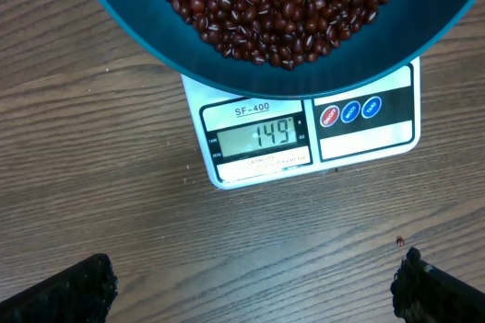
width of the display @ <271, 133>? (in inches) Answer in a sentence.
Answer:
The span of the display @ <271, 133> from edge to edge is 0.6 in.
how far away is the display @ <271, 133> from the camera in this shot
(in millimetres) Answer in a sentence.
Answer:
From the lens, the display @ <271, 133> is about 205 mm away.
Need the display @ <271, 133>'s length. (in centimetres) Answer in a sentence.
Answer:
Lengthwise, the display @ <271, 133> comes in at around 5.2 cm.
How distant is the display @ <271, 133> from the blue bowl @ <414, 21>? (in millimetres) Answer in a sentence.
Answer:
A straight line from the blue bowl @ <414, 21> to the display @ <271, 133> would be 104 mm long.
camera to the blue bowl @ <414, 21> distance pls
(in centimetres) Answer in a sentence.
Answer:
The estimated depth of the blue bowl @ <414, 21> from the camera is 13.2 cm.
